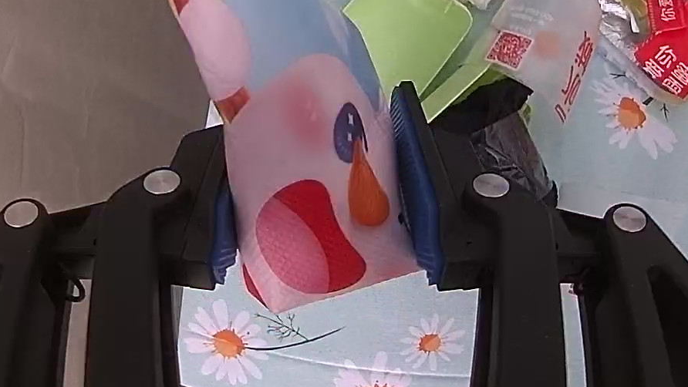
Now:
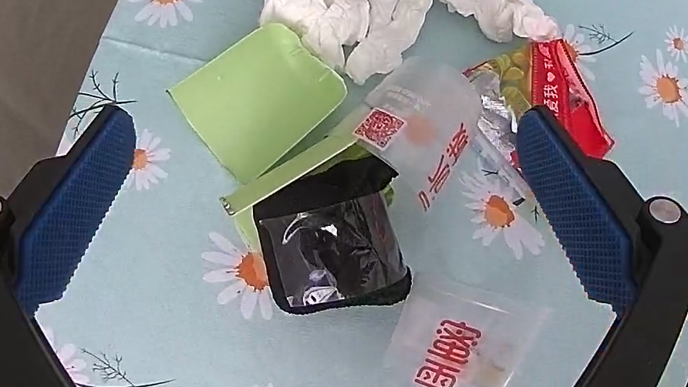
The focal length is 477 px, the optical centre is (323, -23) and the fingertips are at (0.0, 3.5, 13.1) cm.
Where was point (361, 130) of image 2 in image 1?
[492, 54]
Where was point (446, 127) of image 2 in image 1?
[571, 38]
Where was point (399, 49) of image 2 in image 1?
out of view
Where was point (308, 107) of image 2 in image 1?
[439, 40]
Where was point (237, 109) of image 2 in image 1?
[373, 54]
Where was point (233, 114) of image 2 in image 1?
[370, 60]
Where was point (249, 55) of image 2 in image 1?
[373, 0]
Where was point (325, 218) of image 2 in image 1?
[472, 145]
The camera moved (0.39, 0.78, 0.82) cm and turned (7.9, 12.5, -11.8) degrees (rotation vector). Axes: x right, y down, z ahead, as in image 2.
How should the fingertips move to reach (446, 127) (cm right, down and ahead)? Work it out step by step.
Match in image 1: (571, 38)
Lens distortion: too large to triangulate
Depth by eye ~ 23.0 cm
Right of the camera ~ 6.3 cm
Down from the camera ~ 7.7 cm
From the fingertips = (right, down, depth) - fingertips = (6.3, 7.7, 23.0) - (0.0, 3.5, 13.1) = (6.3, 4.2, 9.9) cm
Between the fingers? no
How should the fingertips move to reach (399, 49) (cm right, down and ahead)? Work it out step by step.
Match in image 1: out of view, so can't triangulate
Depth by eye ~ 30.2 cm
Right of the camera = (x - centre x) * depth / focal length = (399 - 323) * 30.2 / 477 = 4.8 cm
Down from the camera = (y - centre y) * depth / focal length = (49 - (-23)) * 30.2 / 477 = 4.6 cm
From the fingertips = (right, down, depth) - fingertips = (4.8, 4.6, 30.2) - (0.0, 3.5, 13.1) = (4.8, 1.1, 17.1) cm
Between the fingers? no
